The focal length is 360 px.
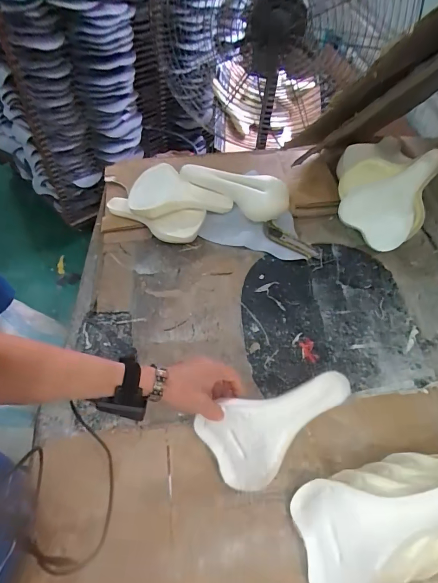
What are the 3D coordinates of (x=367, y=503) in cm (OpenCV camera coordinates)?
(20.2, 28.9, 48.8)

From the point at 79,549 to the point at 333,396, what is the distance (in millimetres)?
439

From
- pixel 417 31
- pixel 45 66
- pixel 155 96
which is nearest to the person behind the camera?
pixel 417 31

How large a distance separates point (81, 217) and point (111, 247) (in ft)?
3.81

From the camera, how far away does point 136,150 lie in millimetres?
1839

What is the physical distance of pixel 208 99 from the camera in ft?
4.45

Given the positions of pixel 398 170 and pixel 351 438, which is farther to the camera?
pixel 398 170

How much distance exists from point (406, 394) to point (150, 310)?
51.7cm

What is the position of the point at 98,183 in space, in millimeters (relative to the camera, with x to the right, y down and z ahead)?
(-598, -538, 1783)

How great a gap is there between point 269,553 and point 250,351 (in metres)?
0.32

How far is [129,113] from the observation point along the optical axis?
1.64 m

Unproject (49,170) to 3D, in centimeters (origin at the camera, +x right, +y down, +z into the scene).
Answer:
(-79.9, -57.2, 169.1)

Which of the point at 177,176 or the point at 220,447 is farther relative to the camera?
the point at 177,176

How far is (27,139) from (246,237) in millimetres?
1323

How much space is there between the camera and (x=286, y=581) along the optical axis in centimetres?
50.6

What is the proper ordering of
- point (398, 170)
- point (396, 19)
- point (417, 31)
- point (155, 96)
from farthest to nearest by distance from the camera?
1. point (155, 96)
2. point (396, 19)
3. point (398, 170)
4. point (417, 31)

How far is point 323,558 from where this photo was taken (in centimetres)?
49.0

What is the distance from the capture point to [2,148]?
74.56 inches

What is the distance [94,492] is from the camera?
57.5cm

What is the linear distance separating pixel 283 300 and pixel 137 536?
49.5cm

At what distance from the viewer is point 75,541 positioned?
1.766 ft

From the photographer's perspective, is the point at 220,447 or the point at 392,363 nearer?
the point at 220,447

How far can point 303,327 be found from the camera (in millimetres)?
731
